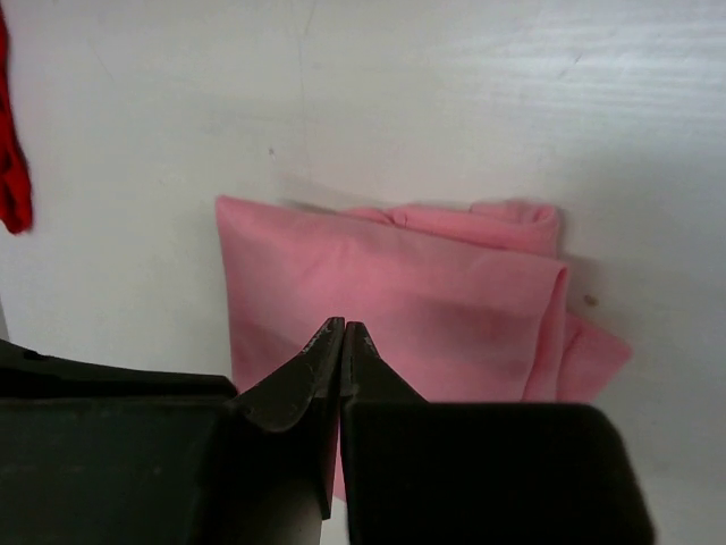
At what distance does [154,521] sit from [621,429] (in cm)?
25.1

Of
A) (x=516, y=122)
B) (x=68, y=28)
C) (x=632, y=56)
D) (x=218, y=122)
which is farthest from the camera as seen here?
(x=68, y=28)

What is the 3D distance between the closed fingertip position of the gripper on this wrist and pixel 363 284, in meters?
0.099

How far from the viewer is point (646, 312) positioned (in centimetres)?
20.4

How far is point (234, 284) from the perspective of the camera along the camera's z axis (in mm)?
290

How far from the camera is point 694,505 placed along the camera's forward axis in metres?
0.217

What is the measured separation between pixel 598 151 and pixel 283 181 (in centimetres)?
18.7

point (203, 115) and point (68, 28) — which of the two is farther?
point (68, 28)

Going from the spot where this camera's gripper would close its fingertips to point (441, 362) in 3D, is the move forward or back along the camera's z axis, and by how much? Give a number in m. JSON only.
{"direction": "forward", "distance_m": 0.096}

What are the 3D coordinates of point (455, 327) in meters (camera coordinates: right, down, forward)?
(0.048, 0.025, 0.232)

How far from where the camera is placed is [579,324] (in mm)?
219

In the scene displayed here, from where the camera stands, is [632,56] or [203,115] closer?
[632,56]

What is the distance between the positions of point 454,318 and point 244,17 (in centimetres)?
22.5

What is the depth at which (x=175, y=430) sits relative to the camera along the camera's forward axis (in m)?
0.033

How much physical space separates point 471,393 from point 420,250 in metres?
0.084

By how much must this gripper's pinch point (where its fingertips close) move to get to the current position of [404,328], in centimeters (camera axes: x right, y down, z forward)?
(2.9, 1.1, 9.7)

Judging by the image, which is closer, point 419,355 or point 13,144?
point 419,355

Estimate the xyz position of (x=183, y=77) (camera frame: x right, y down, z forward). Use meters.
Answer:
(-0.130, -0.145, 0.318)

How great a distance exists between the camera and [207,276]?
0.364 metres

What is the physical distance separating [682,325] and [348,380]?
18.1 cm

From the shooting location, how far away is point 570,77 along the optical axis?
0.636 feet

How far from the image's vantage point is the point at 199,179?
13.30 inches

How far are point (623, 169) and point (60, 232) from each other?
0.527 meters

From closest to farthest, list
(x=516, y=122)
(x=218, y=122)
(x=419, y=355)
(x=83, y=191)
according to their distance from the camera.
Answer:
(x=516, y=122) < (x=419, y=355) < (x=218, y=122) < (x=83, y=191)

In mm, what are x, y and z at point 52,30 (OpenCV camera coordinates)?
(-273, -219, 387)

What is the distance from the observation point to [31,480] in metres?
0.031

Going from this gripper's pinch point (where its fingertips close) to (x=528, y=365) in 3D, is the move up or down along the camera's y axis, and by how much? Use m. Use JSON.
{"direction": "down", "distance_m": 0.026}
